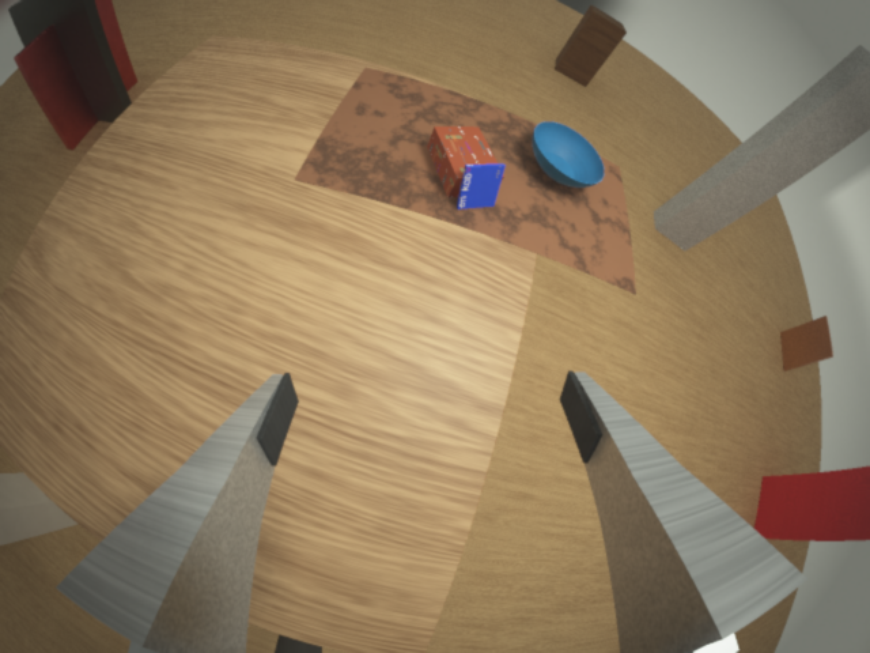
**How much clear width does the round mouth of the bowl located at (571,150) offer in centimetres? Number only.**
15.0

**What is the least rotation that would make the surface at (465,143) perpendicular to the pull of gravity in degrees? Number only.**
0

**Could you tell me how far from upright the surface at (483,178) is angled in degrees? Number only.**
22

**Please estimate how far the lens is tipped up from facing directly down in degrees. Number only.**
22

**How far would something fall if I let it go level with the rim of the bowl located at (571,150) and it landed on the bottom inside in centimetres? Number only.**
5.1

